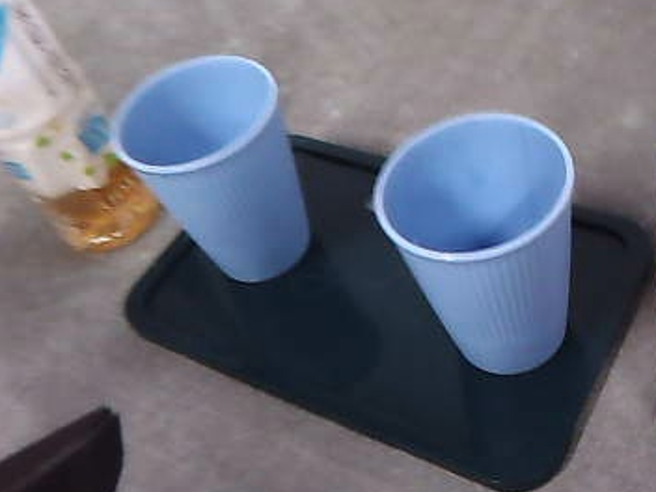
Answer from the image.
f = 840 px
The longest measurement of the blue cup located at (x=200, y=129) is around 12.0 cm.
